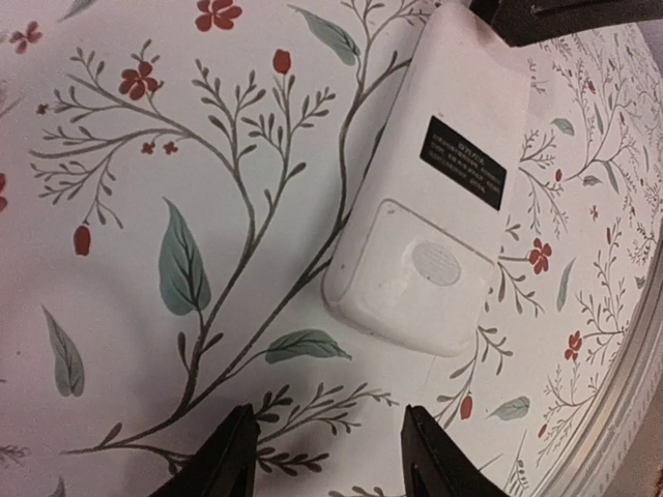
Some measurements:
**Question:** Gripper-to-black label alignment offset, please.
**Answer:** right: 37 mm, up: 69 mm

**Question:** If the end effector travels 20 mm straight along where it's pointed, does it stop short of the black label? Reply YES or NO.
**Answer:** YES

